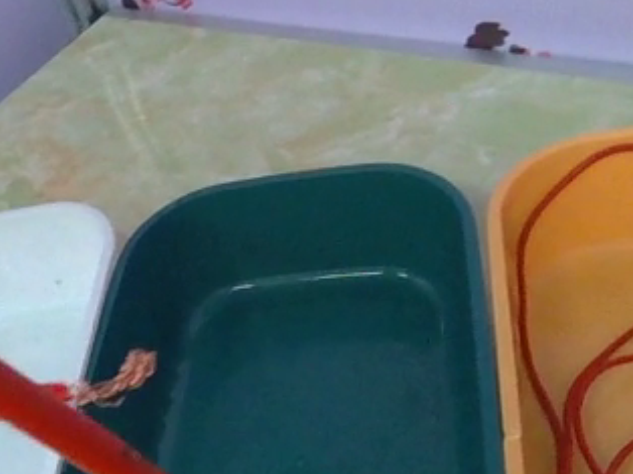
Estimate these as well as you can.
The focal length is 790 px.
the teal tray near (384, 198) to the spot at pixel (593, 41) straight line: 23.1 centimetres
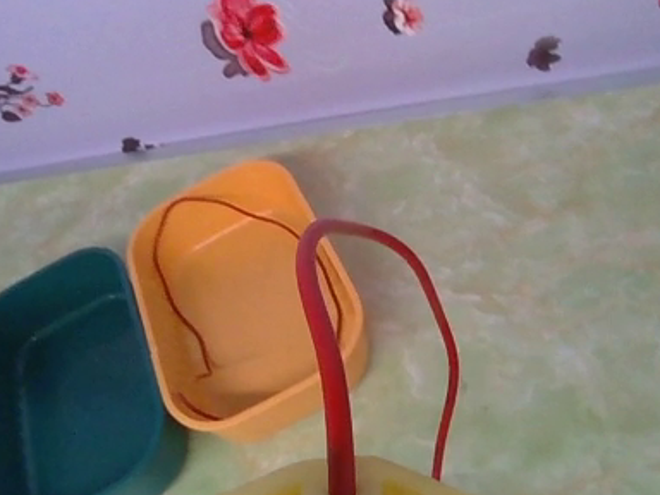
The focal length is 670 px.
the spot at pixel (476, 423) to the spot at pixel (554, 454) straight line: 5.6 centimetres
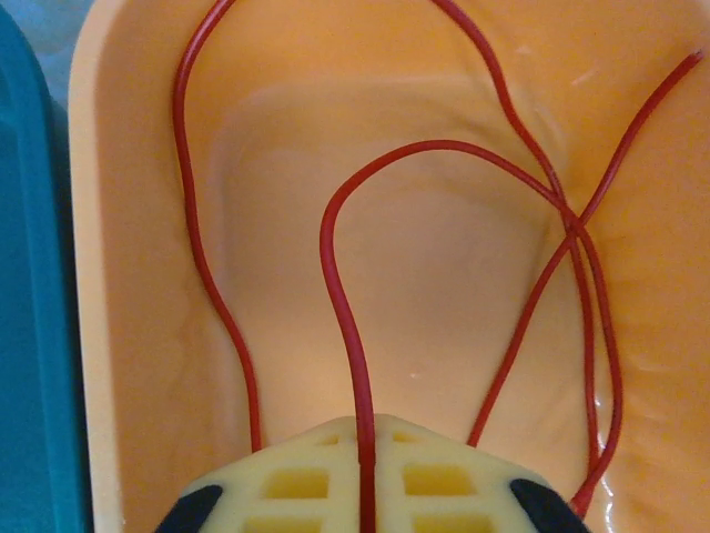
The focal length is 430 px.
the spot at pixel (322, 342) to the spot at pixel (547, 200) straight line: 10.1 centimetres
